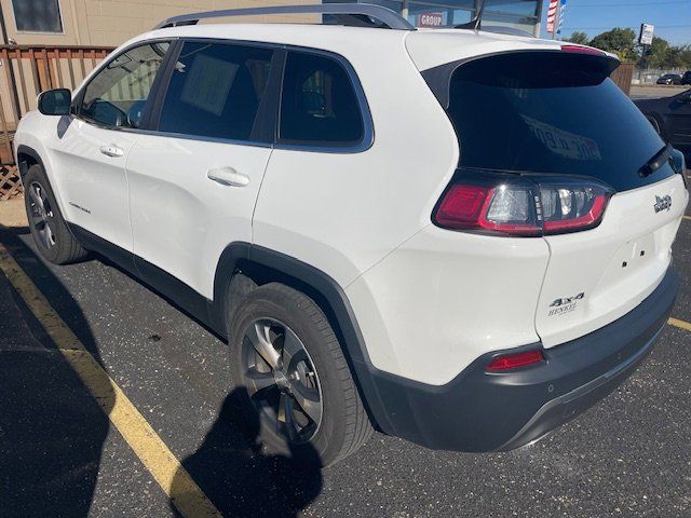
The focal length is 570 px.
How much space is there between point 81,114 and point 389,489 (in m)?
3.11

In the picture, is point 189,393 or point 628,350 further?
point 189,393

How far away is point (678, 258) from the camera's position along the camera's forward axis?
17.7ft

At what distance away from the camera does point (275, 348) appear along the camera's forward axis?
257cm

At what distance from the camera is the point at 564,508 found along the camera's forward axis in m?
2.35

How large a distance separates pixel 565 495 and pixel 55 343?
2.95 metres

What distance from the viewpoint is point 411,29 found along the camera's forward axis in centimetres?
225

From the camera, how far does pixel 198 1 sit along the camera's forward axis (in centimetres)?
1063

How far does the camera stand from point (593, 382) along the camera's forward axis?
79.7 inches

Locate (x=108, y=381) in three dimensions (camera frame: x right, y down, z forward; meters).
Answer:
(-1.29, 0.67, 3.13)

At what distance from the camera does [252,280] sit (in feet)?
8.80

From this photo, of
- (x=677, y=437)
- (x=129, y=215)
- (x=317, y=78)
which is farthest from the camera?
(x=129, y=215)

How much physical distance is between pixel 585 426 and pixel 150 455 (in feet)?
6.85

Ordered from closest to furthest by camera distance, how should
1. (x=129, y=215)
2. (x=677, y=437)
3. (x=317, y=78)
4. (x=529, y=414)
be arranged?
(x=529, y=414) → (x=317, y=78) → (x=677, y=437) → (x=129, y=215)

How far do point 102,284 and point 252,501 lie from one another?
8.64 feet

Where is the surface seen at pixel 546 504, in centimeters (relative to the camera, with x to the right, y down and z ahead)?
(83, 101, 237)

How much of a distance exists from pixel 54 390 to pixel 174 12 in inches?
362

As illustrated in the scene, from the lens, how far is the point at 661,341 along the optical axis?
3.77 metres

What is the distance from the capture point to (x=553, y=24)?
16.4 meters

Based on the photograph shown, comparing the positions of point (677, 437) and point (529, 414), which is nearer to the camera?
point (529, 414)

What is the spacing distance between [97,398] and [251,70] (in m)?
1.84

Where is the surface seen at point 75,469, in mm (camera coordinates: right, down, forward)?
(-1162, 907, 2465)

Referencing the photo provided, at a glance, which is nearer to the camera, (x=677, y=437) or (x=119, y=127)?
(x=677, y=437)
